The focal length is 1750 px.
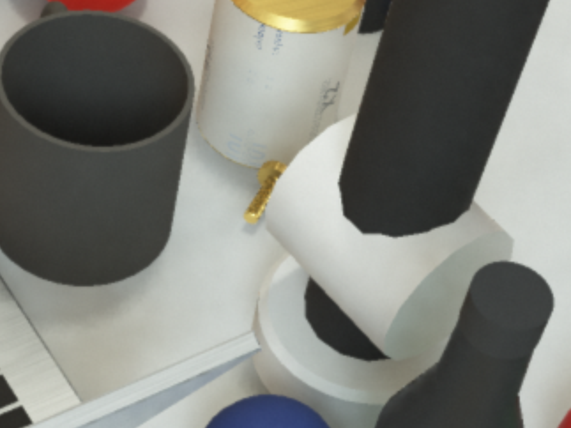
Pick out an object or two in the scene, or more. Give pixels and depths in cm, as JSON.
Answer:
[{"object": "bolt", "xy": [266, 181], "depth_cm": 91.2}]

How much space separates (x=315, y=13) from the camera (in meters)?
0.856

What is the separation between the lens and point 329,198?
0.768 metres

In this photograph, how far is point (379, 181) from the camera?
0.734 metres

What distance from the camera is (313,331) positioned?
82.4 cm

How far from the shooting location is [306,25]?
2.795 ft

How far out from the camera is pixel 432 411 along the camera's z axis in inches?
25.06

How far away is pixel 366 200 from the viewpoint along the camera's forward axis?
746 millimetres
